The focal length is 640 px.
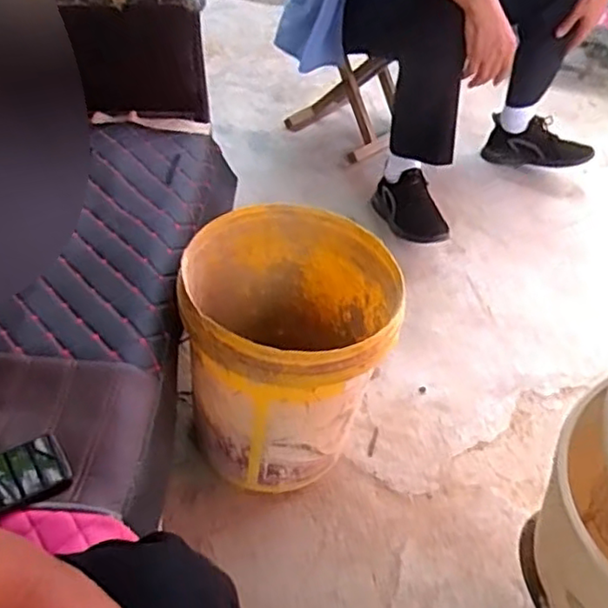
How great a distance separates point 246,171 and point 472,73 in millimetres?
601

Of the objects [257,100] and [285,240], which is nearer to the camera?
[285,240]

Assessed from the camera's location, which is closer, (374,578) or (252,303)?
(374,578)

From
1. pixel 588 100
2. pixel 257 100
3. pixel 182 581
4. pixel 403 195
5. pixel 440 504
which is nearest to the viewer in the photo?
pixel 182 581

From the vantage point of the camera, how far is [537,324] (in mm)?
1332

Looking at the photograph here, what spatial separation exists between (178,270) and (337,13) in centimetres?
87.4

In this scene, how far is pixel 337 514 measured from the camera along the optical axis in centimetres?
102.2

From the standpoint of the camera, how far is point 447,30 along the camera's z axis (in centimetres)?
126.3

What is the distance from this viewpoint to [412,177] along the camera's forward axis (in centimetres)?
149.7

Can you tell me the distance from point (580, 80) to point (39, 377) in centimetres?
213.3

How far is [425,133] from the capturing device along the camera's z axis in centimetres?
139.9

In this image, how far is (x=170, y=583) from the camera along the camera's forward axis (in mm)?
429

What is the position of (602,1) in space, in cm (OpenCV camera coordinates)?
(66.5, -67.3, 150.0)

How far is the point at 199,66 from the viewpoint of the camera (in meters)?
1.168

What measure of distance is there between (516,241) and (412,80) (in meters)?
0.485

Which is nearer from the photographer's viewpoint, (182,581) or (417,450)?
(182,581)

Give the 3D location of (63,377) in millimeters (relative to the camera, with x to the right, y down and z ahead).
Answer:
(-285, 87, 749)

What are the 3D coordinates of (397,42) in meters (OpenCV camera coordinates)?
(0.197, -0.556, 1.414)

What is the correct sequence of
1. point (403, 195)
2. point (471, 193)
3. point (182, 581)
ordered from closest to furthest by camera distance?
point (182, 581)
point (403, 195)
point (471, 193)

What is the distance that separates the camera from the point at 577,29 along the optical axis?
1552 millimetres

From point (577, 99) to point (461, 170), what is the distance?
68.2 centimetres

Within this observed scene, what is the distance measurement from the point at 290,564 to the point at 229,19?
196.6cm

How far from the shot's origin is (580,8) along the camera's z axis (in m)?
1.498
